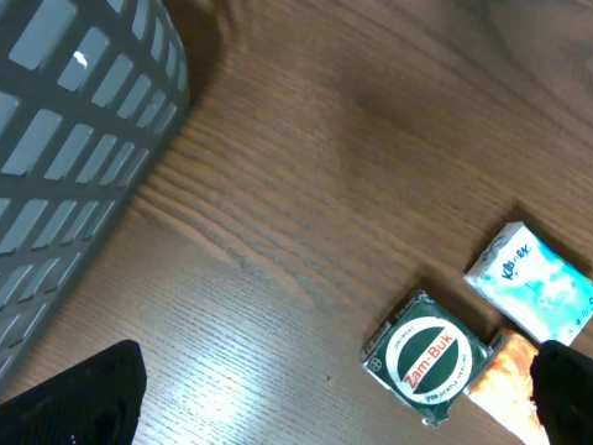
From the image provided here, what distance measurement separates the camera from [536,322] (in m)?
0.244

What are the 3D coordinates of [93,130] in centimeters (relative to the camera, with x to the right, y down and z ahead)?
(-9.2, -4.2, 19.1)

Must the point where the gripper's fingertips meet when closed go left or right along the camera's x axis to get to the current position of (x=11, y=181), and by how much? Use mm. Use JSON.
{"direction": "left", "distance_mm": 114}

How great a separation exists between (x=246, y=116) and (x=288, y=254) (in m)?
0.103

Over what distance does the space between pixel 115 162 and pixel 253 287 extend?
0.393ft

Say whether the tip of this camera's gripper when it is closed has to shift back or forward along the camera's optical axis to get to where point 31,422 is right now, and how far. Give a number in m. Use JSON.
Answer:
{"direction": "back", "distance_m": 0.025}

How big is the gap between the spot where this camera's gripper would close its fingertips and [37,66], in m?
0.131

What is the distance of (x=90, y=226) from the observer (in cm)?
25.8

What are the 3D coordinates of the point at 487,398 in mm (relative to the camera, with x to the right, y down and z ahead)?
(124, 114, 247)

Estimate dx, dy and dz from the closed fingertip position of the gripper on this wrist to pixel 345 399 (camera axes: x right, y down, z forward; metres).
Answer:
(0.027, 0.092, 0.187)

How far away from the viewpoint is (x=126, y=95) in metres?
0.200

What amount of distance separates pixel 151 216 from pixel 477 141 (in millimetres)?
241

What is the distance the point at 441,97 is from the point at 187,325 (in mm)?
245

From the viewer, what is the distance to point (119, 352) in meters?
0.092

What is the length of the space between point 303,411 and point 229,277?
108 mm

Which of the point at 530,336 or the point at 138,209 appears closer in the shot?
the point at 530,336

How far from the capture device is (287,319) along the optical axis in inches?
11.28

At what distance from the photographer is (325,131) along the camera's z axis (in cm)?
28.8

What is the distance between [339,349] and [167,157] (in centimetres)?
18.3

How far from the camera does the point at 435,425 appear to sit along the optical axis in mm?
249

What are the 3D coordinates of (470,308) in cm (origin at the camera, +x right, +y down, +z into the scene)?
(12.5, 6.2, 27.7)

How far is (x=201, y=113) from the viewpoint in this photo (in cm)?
29.5

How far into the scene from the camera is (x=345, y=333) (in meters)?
0.283
